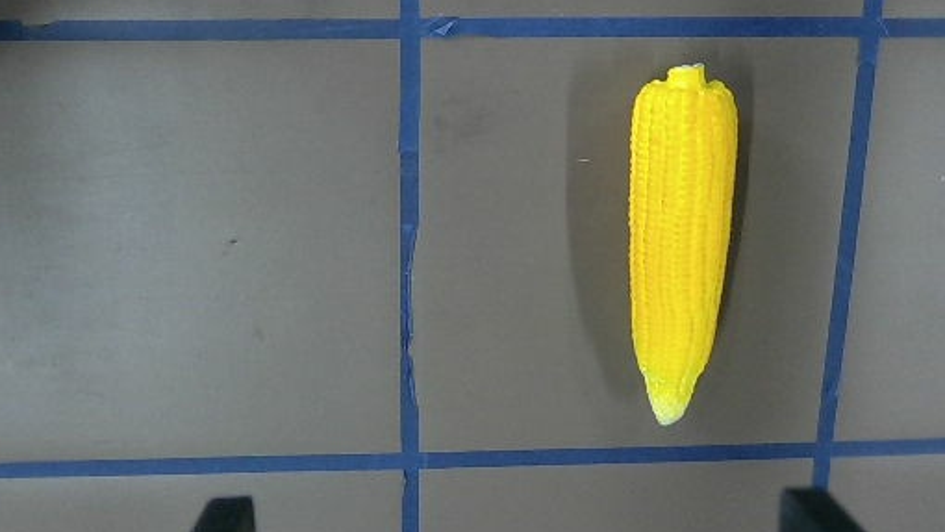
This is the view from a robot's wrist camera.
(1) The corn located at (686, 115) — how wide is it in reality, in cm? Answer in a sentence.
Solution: The true width of the corn located at (686, 115) is 5 cm.
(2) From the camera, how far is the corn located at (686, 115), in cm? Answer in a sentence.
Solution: Measured from the camera, the corn located at (686, 115) is 40 cm away.
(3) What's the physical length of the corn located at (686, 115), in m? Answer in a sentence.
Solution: The maximum extent of the corn located at (686, 115) is roughly 0.19 m.
